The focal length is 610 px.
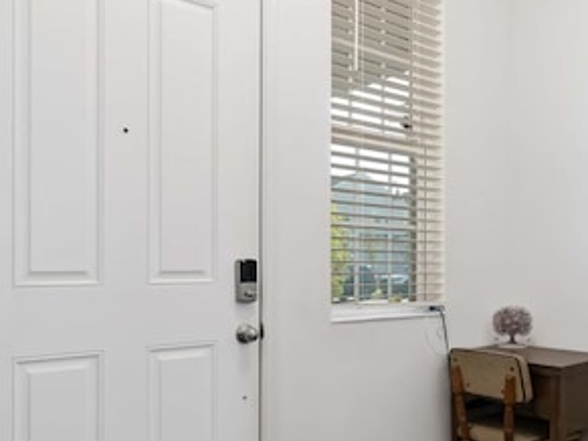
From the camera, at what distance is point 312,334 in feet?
7.21

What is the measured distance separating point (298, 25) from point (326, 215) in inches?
26.8

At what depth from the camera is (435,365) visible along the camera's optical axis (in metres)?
2.55

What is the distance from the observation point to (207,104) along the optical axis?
2.04m

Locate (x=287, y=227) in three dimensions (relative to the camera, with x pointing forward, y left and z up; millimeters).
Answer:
(2175, 14, -32)

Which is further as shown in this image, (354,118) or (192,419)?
(354,118)

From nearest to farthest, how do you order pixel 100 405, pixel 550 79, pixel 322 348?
pixel 100 405 → pixel 322 348 → pixel 550 79

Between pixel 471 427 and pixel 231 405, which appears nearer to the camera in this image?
pixel 231 405

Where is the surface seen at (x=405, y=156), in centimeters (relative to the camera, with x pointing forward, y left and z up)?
(260, -48, 26)

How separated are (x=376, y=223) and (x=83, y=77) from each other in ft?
3.93

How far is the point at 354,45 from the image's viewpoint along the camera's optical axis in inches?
97.6

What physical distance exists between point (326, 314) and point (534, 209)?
1222 mm

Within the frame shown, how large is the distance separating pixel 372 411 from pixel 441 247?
2.53 ft

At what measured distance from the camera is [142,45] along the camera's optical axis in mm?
1935

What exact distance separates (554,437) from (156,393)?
1.49m

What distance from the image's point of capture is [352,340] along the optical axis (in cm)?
231

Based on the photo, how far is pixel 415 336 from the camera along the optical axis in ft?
8.19

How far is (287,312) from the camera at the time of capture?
7.03 feet

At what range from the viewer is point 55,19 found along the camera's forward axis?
5.92 ft

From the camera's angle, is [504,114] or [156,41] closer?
[156,41]

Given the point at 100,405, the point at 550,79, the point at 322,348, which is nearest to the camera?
the point at 100,405

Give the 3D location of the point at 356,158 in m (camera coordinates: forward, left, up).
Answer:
(2.44, -0.26, 0.24)

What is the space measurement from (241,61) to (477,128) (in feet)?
4.04
